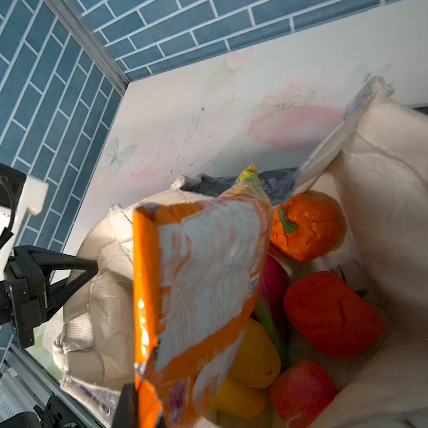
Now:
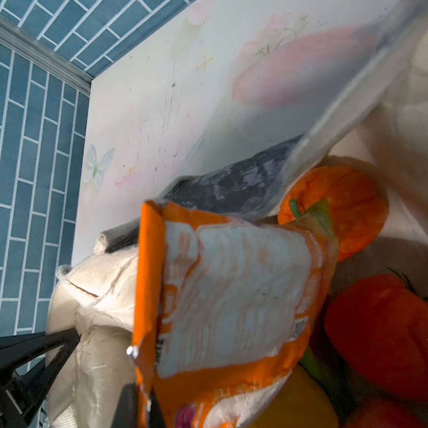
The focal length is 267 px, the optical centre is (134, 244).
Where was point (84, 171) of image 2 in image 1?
[103, 157]
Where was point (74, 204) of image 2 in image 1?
[84, 183]
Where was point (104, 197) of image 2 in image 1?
[118, 183]
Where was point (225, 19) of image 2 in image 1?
[256, 73]
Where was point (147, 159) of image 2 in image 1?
[165, 161]
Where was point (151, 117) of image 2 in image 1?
[177, 129]
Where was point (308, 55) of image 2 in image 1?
[311, 120]
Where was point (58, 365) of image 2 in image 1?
[77, 286]
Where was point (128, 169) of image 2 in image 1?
[146, 165]
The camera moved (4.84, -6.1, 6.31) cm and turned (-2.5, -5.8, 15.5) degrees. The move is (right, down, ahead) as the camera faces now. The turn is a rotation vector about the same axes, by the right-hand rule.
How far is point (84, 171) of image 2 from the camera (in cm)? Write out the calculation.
Match in image 1: (103, 157)
Lens distortion: small, but non-square pixels can throw off triangulation
Estimated depth ≈ 63.3 cm
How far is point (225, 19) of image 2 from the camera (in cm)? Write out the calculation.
Match in image 1: (256, 73)
Lens distortion: small, but non-square pixels can throw off triangulation
Estimated depth ≈ 39.1 cm
